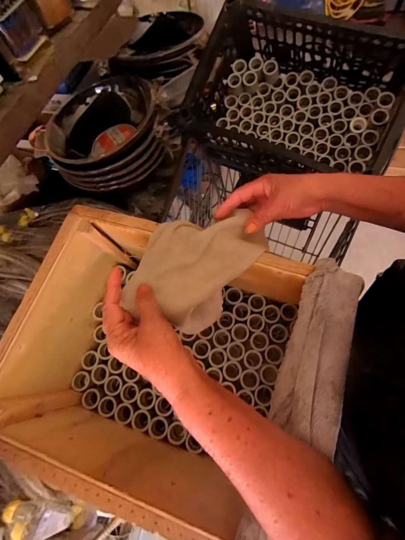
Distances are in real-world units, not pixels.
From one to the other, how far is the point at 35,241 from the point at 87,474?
0.735 meters

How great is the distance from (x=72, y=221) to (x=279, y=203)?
0.971 feet

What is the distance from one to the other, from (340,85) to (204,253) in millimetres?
539

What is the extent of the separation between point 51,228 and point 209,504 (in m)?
0.844

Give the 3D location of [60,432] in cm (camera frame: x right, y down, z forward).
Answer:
(-18.2, 20.8, 40.7)

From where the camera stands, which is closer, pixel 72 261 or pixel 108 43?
pixel 72 261

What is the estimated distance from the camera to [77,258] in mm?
449

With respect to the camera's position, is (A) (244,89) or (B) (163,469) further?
(A) (244,89)

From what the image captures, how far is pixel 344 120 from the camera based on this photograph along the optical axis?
1.885ft

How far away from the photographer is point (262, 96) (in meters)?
0.632

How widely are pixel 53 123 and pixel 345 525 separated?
1.129 meters

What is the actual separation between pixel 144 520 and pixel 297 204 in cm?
37.7

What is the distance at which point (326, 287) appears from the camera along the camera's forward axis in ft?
1.074

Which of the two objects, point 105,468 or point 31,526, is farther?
point 31,526

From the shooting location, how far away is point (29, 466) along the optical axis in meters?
0.342

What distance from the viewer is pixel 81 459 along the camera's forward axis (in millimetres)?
354

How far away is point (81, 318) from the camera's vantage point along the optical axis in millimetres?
500

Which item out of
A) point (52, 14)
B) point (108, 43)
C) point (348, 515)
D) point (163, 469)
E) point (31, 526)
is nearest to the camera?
point (348, 515)

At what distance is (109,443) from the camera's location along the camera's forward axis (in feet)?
1.371

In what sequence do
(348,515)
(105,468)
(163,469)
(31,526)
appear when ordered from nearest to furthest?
(348,515), (105,468), (163,469), (31,526)

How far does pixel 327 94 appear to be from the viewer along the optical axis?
0.581 meters

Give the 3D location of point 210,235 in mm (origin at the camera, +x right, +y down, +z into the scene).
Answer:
(13, -47, 365)

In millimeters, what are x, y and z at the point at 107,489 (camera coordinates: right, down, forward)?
(-95, 223, 321)
